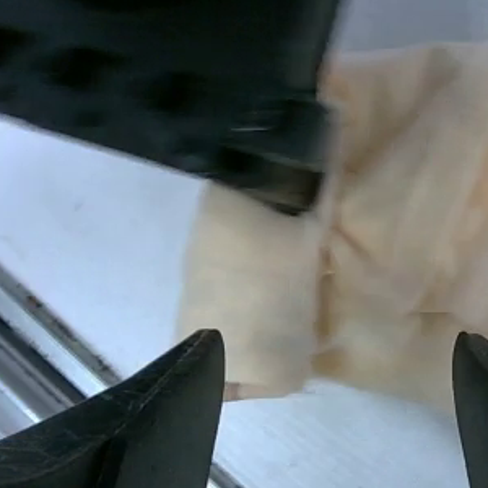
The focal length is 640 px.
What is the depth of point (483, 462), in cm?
11.8
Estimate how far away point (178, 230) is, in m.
0.233
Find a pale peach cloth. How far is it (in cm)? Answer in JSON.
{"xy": [459, 220], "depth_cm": 19.0}
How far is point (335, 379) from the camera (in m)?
0.215
